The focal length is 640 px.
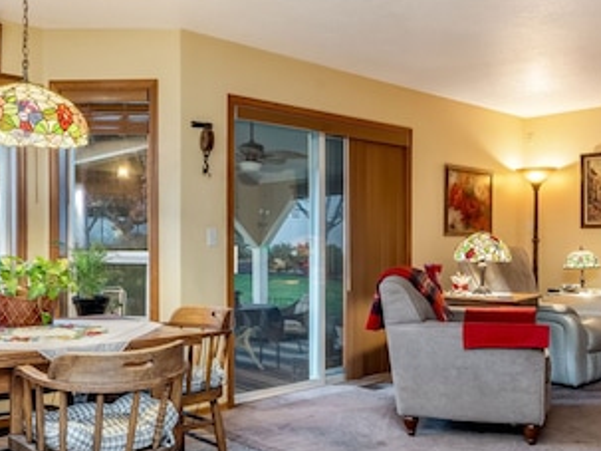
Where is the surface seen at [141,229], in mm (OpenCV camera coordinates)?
(-1041, 32, 4264)

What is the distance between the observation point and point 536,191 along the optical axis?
6696 mm

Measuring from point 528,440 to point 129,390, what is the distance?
2404mm

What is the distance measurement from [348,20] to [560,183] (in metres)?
3.62

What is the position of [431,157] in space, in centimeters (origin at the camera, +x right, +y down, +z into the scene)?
(121, -61, 587)

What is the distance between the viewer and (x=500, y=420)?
3.53 metres

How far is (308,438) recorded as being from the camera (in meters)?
3.69

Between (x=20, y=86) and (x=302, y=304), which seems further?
(x=302, y=304)

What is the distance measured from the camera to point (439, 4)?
146 inches

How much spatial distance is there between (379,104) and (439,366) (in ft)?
8.42

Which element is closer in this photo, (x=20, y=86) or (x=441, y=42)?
(x=20, y=86)

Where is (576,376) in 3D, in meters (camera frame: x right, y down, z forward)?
(2.10, 1.15, 4.73)

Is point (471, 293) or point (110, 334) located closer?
point (110, 334)

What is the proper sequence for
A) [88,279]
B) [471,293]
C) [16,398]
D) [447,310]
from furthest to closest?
[471,293], [447,310], [88,279], [16,398]

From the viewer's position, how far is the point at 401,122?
18.4ft

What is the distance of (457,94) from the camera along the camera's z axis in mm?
5848

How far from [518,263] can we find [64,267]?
4283 mm

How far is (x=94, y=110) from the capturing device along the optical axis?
423 cm

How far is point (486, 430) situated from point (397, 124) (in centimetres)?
277

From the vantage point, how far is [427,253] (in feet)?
19.0

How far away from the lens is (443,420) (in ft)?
12.9

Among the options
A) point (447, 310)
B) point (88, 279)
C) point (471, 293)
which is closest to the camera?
point (88, 279)

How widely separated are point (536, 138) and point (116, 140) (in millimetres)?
4492
